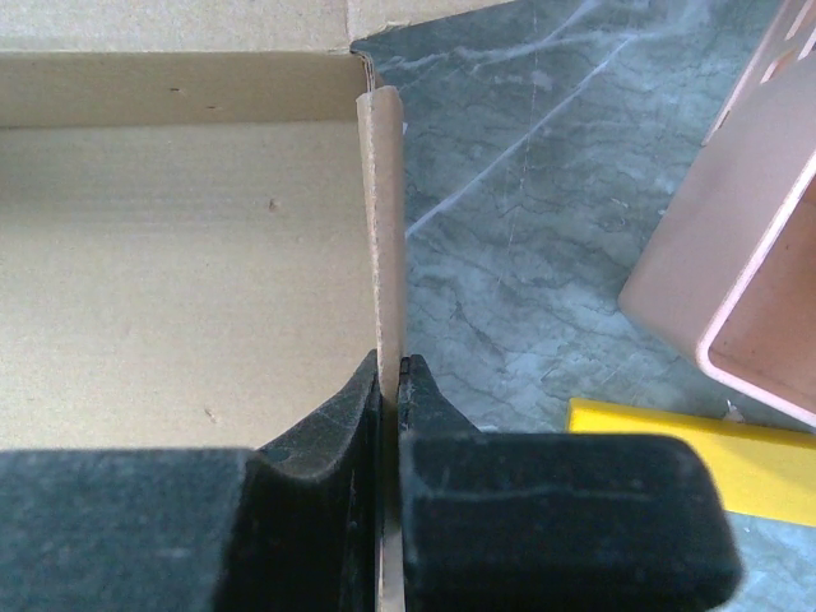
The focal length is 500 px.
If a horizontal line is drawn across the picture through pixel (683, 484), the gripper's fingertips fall above it.
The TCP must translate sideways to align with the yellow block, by 12 centimeters right.
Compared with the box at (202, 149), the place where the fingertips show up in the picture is lower.
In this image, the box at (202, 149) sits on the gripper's left.
